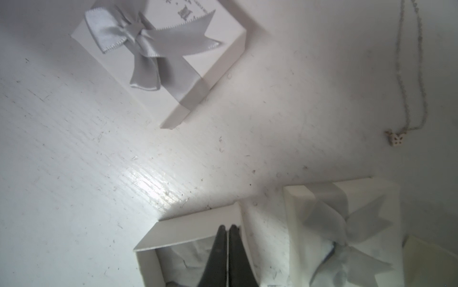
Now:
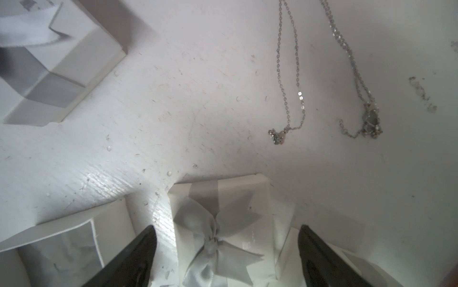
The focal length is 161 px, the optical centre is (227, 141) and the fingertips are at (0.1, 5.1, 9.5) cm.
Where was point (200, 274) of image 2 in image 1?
[332, 281]
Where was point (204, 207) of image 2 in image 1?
[337, 211]
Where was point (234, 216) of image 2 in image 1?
[365, 221]
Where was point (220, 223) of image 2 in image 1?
[351, 228]
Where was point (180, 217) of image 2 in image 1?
[310, 221]
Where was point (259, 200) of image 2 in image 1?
[389, 206]
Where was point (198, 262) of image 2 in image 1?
[330, 268]
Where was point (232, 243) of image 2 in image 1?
[361, 250]
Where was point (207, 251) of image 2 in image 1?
[338, 257]
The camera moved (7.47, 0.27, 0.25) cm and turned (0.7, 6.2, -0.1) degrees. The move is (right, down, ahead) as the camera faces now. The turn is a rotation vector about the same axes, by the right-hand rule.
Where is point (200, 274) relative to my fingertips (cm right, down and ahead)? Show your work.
Same point in image 1: (332, 281)
Lens distortion: small
With the camera's turn undone = (332, 281) rotated by (-0.7, -6.2, 0.1) degrees = (309, 276)
Disparity in x = 309 - 200 = 109 px
Pixels from centre = 309 - 227 = 82 px
Depth = (focal length * move right - pixels from centre * move ahead) / disparity = (161 * 7.47 - 82 * 0.25) / 109 = (1202.67 - 20.5) / 109 = 1182.17 / 109 = 10.8 cm
Right of the camera ≈ -1.8 cm
Down from the camera ≈ 8.3 cm
From the fingertips = (right, down, depth) - fingertips = (-1.8, 8.3, 10.8) - (0.1, 5.1, 9.5) = (-1.9, 3.2, 1.3) cm
Between the fingers? no
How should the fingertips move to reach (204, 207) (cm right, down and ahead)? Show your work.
Same point in image 1: (337, 211)
Lens distortion: small
With the camera's turn undone = (337, 211) rotated by (-0.7, -6.2, 0.1) degrees = (313, 209)
Disparity in x = 313 - 204 = 109 px
Pixels from centre = 313 - 227 = 86 px
Depth = (focal length * move right - pixels from centre * move ahead) / disparity = (161 * 7.47 - 86 * 0.25) / 109 = (1202.67 - 21.5) / 109 = 1181.17 / 109 = 10.8 cm
Right of the camera ≈ -1.6 cm
Down from the camera ≈ 4.1 cm
From the fingertips = (right, down, depth) - fingertips = (-1.6, 4.1, 10.8) - (0.1, 5.1, 9.5) = (-1.7, -1.0, 1.3) cm
Between the fingers? no
